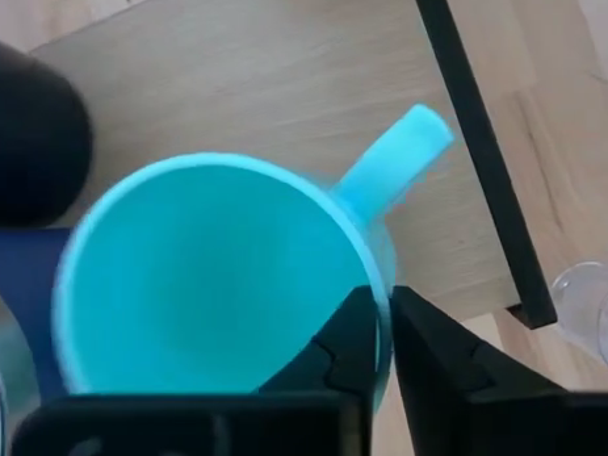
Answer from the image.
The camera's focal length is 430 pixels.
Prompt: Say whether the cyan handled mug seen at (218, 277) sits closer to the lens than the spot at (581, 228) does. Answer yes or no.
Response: yes

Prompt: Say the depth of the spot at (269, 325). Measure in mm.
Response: approximately 140 mm

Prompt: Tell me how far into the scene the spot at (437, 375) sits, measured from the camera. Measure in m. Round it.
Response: approximately 0.07 m

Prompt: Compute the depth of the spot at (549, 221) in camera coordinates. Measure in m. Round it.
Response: approximately 0.31 m

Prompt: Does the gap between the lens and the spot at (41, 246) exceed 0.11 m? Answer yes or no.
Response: yes

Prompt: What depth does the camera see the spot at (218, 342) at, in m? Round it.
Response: approximately 0.14 m

